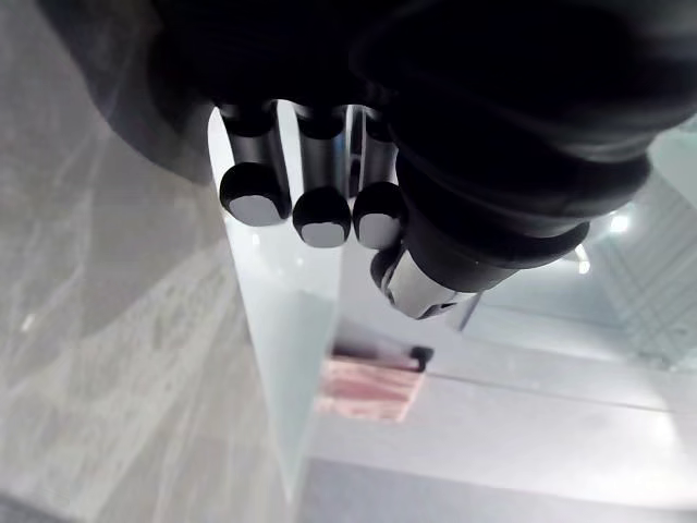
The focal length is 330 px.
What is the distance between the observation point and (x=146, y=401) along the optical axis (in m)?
0.102

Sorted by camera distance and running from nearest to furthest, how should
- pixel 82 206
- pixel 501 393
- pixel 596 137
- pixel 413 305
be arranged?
pixel 596 137 → pixel 82 206 → pixel 413 305 → pixel 501 393

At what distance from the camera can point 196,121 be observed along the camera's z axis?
90 mm

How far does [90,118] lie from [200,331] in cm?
8.1

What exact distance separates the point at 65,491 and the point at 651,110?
0.427 ft

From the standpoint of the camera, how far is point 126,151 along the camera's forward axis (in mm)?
71

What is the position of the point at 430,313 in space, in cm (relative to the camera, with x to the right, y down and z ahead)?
(2.8, 1.6, 12.8)

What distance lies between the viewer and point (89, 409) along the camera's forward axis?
8.4 centimetres

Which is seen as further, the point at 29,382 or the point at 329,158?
the point at 329,158

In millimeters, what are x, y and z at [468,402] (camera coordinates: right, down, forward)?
(356, 418, 1054)

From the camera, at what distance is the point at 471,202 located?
2.40 inches

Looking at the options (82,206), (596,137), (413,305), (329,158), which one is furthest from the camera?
(413,305)

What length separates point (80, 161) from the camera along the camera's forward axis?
62 mm

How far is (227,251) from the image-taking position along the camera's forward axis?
0.435ft

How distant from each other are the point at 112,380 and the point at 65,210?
0.167ft

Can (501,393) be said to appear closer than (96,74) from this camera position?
No

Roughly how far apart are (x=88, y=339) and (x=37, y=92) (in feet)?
0.184

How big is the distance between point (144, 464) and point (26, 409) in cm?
4.8

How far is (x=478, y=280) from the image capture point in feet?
0.284

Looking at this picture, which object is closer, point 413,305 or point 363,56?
point 363,56

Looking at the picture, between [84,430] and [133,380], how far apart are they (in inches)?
0.66

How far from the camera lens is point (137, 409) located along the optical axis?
0.323 ft

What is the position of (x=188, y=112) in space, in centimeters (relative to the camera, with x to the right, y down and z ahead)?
(-4.4, -4.2, 8.6)
